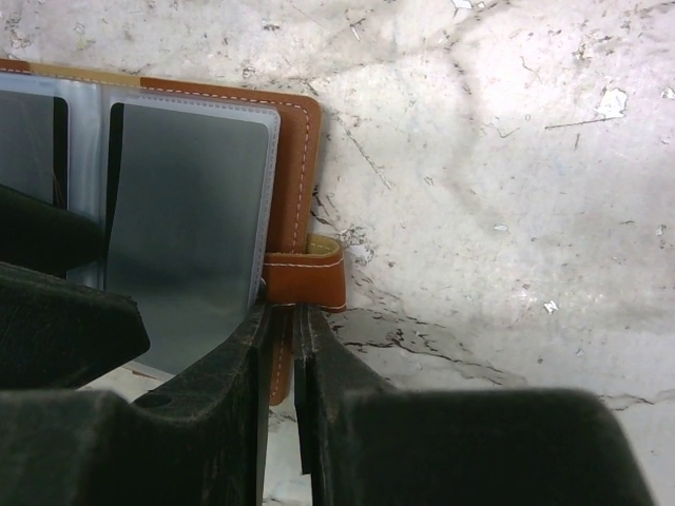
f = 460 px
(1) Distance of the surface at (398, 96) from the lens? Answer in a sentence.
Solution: In this image, the depth of the surface at (398, 96) is roughly 13.4 cm.
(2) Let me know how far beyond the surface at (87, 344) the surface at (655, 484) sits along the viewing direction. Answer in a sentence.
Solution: From the camera, the surface at (655, 484) is more distant than the surface at (87, 344) by 5.4 cm.
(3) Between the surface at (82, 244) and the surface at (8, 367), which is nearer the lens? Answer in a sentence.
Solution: In the comparison between the surface at (8, 367) and the surface at (82, 244), the closer to the camera is the surface at (8, 367).
